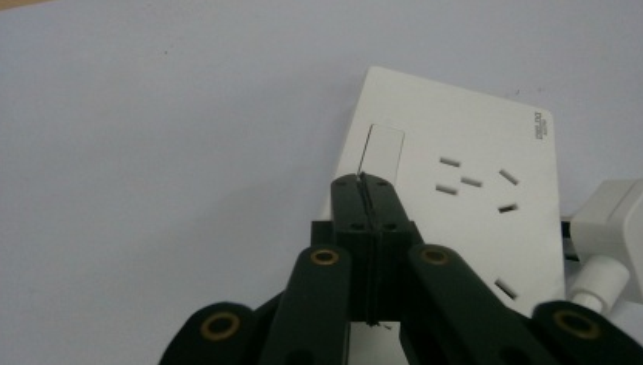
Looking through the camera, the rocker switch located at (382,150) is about 132 mm away.
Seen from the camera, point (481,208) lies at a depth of 123 mm.
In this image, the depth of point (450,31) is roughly 207 mm.
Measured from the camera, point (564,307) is 60 mm away.
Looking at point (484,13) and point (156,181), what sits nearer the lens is point (156,181).
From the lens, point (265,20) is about 203 mm away.
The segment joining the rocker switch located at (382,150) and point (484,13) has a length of 154 mm.
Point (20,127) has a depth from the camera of 159 mm.
